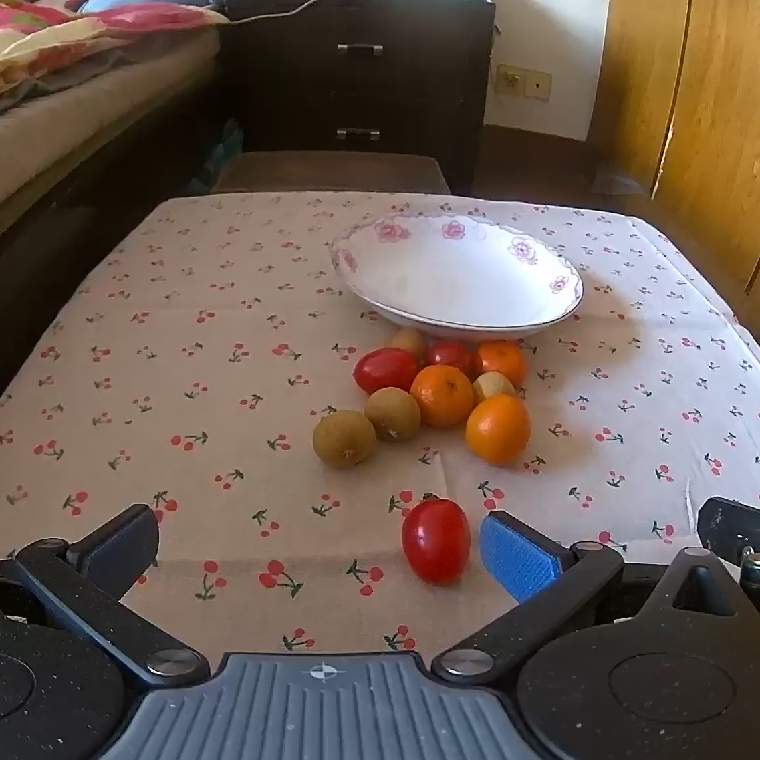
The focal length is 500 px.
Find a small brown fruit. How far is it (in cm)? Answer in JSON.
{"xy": [392, 410], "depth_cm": 24.9}
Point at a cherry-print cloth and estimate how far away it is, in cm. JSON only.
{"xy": [181, 386], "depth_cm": 28.9}
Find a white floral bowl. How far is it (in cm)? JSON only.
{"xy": [463, 277], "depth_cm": 37.5}
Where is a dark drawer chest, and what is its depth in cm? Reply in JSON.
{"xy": [366, 69], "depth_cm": 87.4}
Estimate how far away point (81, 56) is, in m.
0.406
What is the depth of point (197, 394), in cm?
28.5
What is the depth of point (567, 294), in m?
0.320
